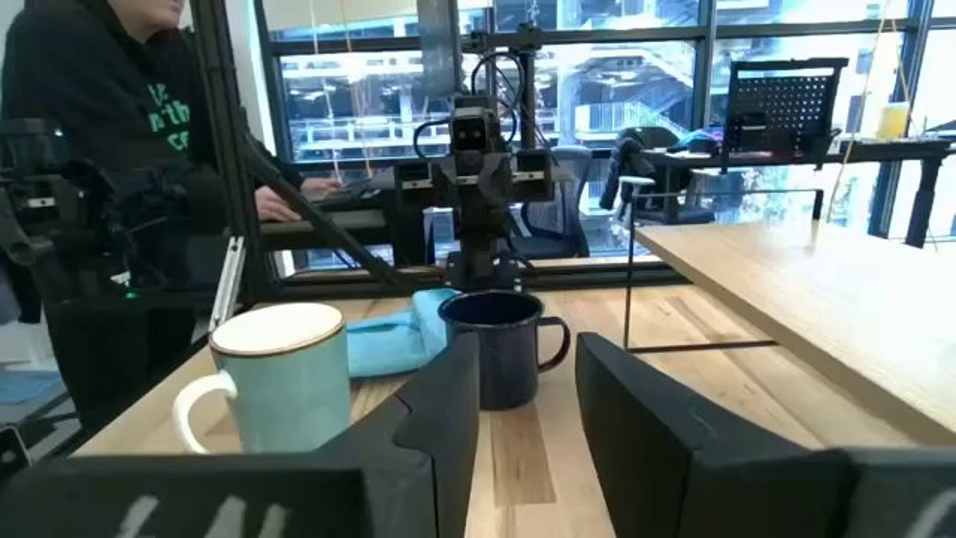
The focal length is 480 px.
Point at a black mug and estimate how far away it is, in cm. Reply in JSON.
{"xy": [505, 387], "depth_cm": 45.2}
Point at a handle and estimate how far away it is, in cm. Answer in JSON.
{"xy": [217, 381], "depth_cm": 32.5}
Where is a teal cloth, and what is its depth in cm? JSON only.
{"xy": [396, 341], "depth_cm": 57.0}
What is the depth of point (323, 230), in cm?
75.4
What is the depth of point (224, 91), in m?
0.695
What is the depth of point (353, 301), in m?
0.777
